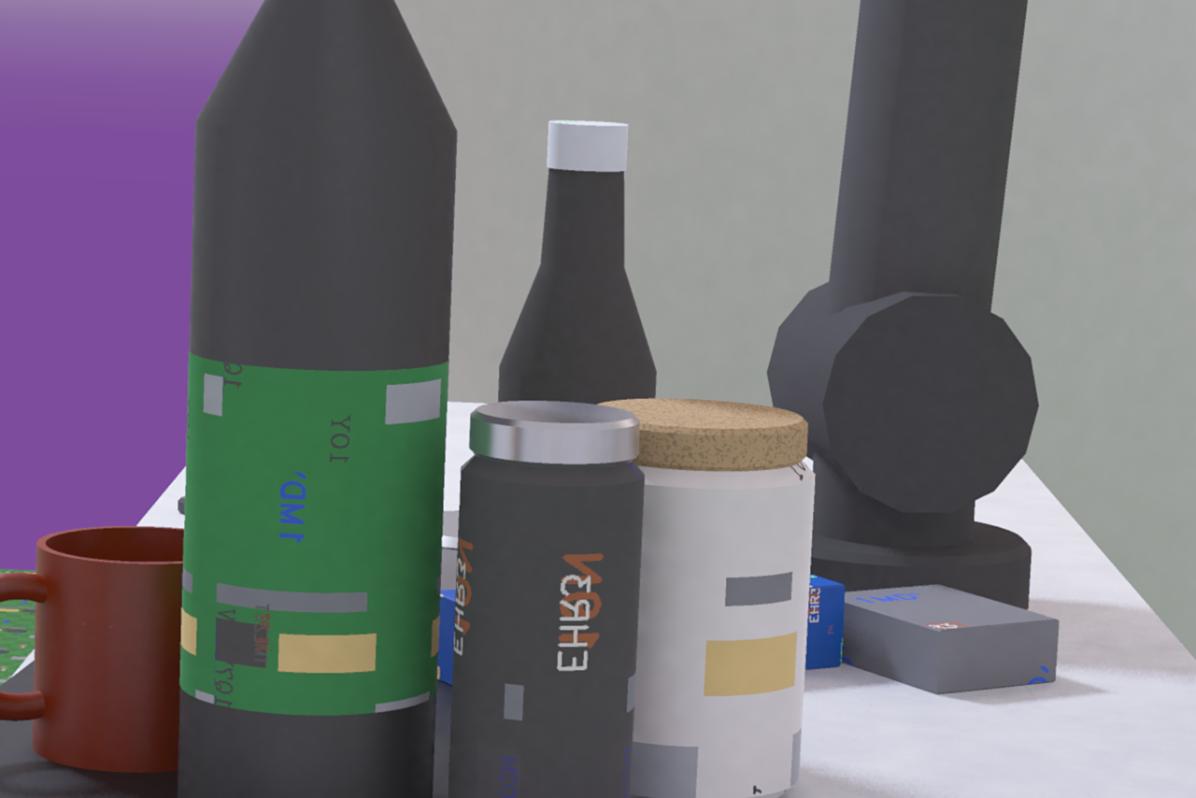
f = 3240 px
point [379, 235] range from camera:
42 inches
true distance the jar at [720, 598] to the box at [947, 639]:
10 inches
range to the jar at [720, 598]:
44 inches
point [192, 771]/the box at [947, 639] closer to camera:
Point [192, 771]
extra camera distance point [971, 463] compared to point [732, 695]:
13 inches
